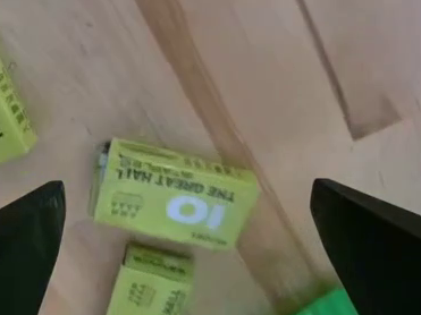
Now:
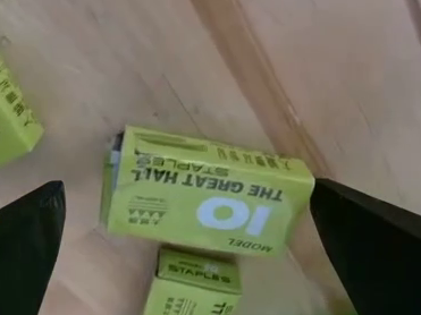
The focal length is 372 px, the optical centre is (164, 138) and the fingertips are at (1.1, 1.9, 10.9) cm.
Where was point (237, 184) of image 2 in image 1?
[199, 185]
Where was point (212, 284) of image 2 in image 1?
[170, 274]
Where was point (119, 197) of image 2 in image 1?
[105, 192]
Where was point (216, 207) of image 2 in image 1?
[181, 204]
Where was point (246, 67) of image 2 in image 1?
[201, 96]
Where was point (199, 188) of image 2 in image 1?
[168, 187]
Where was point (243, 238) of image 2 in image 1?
[203, 232]
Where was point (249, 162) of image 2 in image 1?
[208, 169]
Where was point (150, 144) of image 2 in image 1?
[130, 150]
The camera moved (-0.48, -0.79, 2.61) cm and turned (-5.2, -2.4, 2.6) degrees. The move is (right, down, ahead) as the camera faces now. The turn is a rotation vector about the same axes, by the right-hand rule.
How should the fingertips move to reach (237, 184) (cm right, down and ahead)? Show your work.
Match in image 1: (199, 185)
Lens distortion: small
Corrected for the turn = (199, 185) rotated by (5.2, 2.4, -2.6) degrees = (216, 149)
Parallax in y = 149 − 184 = -35 px
Pixels from centre = 149 − 138 = 11 px
Depth = (focal length × move down − pixels from centre × move ahead) / parallax = (372 × (-0.79) − 11 × 2.61) / (-35) = (-293.88 − 28.71) / (-35) = -322.59 / (-35) = 9.2 cm
Right of the camera = (x − centre x) × depth / focal length = (237 − 164) × 9.2 / 372 = 1.8 cm
Down from the camera = (y − centre y) × depth / focal length = (184 − 138) × 9.2 / 372 = 1.1 cm
Offset = (right, down, depth) − fingertips = (1.8, 1.1, 9.2) − (1.1, 1.9, 10.9) = (0.7, -0.8, -1.7) cm
If I closed now, would that point be between the fingertips? maybe
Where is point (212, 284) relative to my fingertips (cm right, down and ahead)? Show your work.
Match in image 1: (170, 274)
Lens distortion: small
Corrected for the turn = (170, 274) rotated by (5.2, 2.4, -2.6) degrees = (190, 236)
Parallax in y = 236 − 284 = -48 px
Pixels from centre = 236 − 138 = 98 px
Depth = (focal length × move down − pixels from centre × move ahead) / parallax = (372 × (-0.79) − 98 × 2.61) / (-48) = (-293.88 − 255.78) / (-48) = -549.66 / (-48) = 11.5 cm
Right of the camera = (x − centre x) × depth / focal length = (212 − 164) × 11.5 / 372 = 1.5 cm
Down from the camera = (y − centre y) × depth / focal length = (284 − 138) × 11.5 / 372 = 4.5 cm
Offset = (right, down, depth) − fingertips = (1.5, 4.5, 11.5) − (1.1, 1.9, 10.9) = (0.4, 2.6, 0.6) cm
If I closed now, would that point be between the fingertips? no
